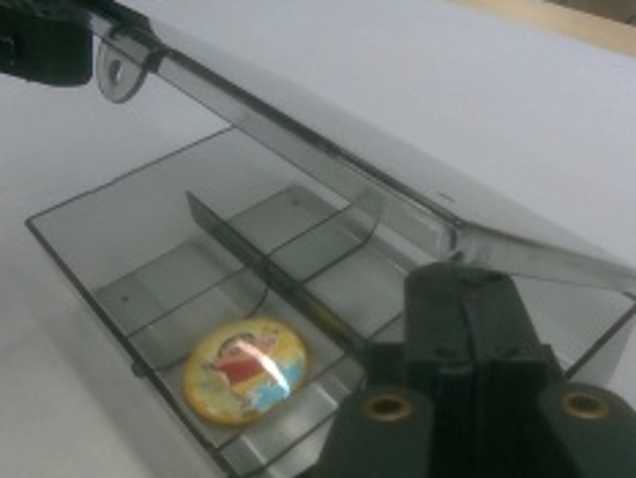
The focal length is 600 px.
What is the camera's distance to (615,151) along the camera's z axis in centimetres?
30.4

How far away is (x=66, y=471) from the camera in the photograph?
20.6 cm

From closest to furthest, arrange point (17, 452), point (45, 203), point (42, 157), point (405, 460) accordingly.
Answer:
point (405, 460)
point (17, 452)
point (45, 203)
point (42, 157)

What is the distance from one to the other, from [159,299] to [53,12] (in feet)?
0.38

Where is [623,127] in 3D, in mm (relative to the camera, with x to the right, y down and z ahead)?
(174, -64, 321)

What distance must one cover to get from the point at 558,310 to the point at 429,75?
8.30 inches

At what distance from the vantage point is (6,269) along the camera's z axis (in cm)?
28.8

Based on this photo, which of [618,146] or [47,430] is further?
[618,146]

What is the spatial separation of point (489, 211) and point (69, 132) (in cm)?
25.1

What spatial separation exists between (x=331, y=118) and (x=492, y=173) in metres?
0.10

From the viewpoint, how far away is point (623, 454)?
0.06 m

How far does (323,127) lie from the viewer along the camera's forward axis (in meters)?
0.35

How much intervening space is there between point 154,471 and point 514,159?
0.741 feet

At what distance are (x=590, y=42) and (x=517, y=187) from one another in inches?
9.01

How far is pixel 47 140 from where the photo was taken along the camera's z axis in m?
0.37

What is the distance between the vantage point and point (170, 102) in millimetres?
392

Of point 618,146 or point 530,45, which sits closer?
point 618,146

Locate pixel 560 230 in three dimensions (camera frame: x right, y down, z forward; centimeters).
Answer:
(11.3, -0.4, 26.5)

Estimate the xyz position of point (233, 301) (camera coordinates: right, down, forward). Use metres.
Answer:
(-0.033, 0.026, 0.246)

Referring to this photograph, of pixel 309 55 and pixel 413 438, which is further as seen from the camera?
pixel 309 55

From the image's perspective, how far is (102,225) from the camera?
0.834 feet

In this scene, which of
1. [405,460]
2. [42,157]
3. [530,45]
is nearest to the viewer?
[405,460]

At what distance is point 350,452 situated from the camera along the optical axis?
6.2cm
